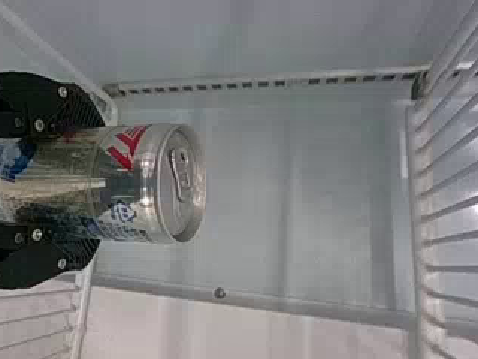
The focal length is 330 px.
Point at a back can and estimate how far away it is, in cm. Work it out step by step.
Pixel: (108, 183)
Edge pixels: (70, 133), (70, 235)
Span in pixels = 235 − 133 = 102 px
Real span ≈ 4.6 cm
Depth = focal length × real span / span in pixels = 330 × 4.6 / 102 = 14.9 cm
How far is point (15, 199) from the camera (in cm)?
14.7
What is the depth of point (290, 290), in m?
0.277
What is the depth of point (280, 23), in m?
0.213
